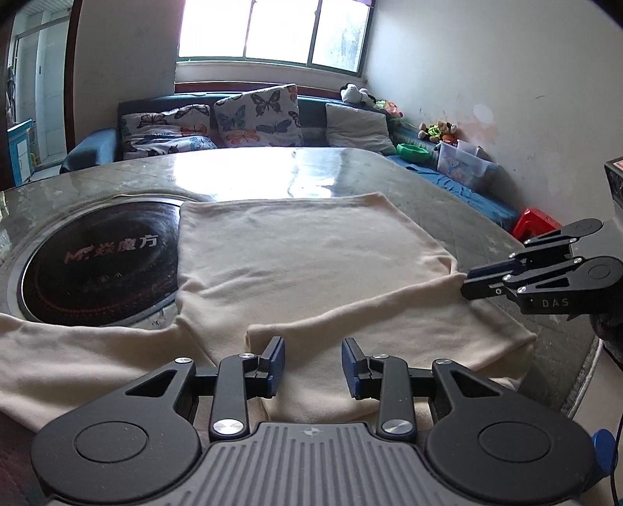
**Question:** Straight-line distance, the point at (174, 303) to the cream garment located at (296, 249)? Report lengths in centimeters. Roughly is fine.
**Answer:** 13

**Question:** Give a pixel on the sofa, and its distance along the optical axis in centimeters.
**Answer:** (209, 102), 164 cm

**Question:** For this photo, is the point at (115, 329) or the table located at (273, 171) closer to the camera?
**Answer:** point at (115, 329)

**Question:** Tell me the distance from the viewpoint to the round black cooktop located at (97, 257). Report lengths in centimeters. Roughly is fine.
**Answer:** 24

